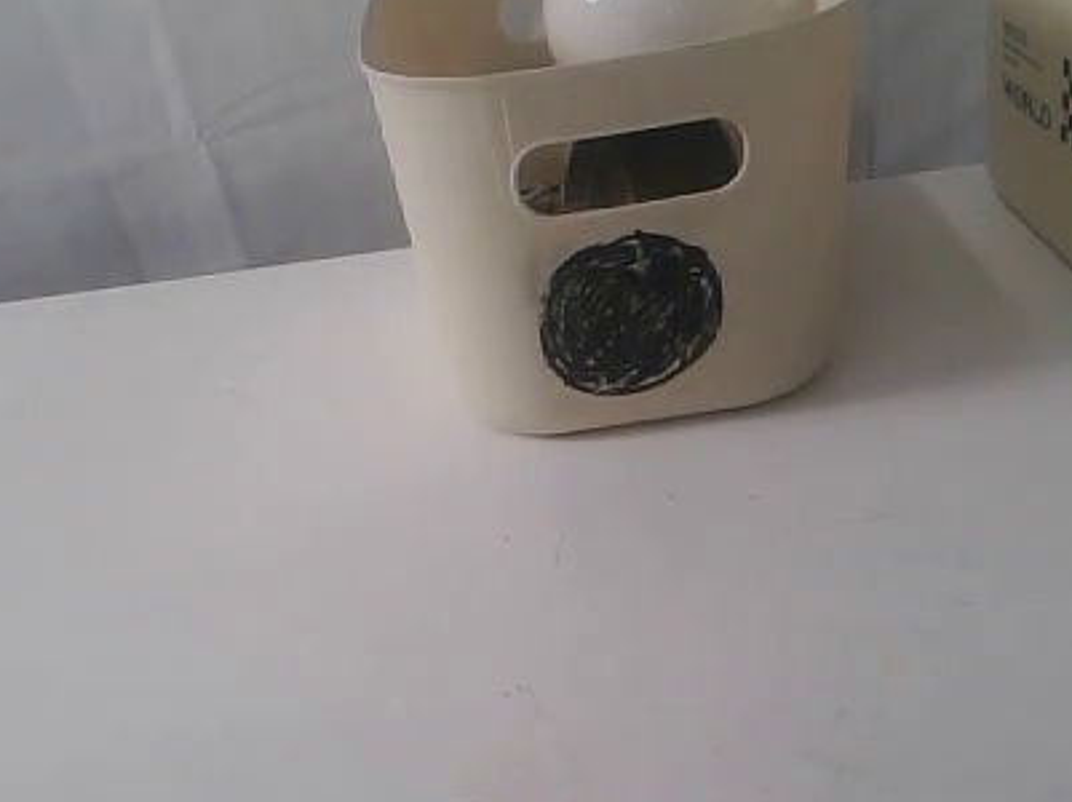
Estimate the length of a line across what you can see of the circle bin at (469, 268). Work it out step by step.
True size ≈ 15.9 cm
Opposite edges: (399, 203), (846, 203)
Apparent size = 846 - 399 = 447 px
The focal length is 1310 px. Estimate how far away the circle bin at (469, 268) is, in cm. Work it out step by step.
Distance from the camera = focal length × true size / apparent size = 1310 × 15.9 / 447 = 46.6 cm
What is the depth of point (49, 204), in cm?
76.6
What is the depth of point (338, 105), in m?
0.732
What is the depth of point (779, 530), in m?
0.444
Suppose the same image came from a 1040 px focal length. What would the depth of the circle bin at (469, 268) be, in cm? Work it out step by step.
Distance from the camera = focal length × true size / apparent size = 1040 × 15.9 / 447 = 37.0 cm
